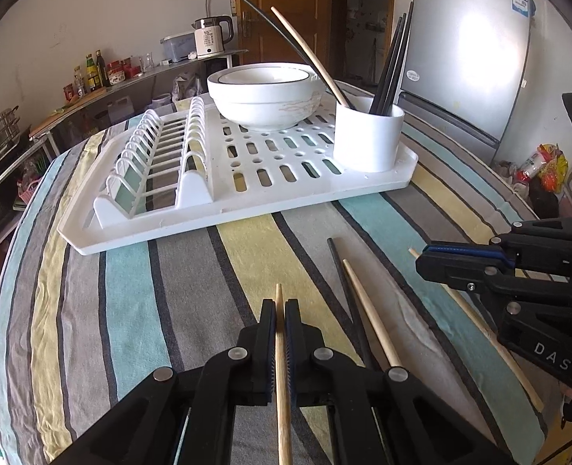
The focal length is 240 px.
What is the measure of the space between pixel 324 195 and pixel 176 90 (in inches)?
58.73

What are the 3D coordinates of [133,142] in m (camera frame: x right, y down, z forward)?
(-0.192, -0.117, 0.247)

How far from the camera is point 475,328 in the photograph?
0.13 metres

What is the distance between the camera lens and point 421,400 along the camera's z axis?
0.05 m

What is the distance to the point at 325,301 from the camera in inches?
5.77

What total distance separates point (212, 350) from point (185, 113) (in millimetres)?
375

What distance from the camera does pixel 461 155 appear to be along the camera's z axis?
302mm

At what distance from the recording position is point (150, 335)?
0.13 metres

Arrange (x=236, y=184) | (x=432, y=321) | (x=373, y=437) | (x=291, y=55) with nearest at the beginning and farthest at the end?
(x=373, y=437), (x=432, y=321), (x=236, y=184), (x=291, y=55)

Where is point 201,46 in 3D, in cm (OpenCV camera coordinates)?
(-43.0, -97.8, 91.8)

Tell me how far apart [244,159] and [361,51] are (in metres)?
3.81

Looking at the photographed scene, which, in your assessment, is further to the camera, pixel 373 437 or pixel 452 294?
pixel 452 294

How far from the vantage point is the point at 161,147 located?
0.919 ft

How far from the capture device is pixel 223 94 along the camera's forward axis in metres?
0.23

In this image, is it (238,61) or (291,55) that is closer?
(238,61)

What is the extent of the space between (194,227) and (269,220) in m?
0.06

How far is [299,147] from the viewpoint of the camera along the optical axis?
26.2 centimetres
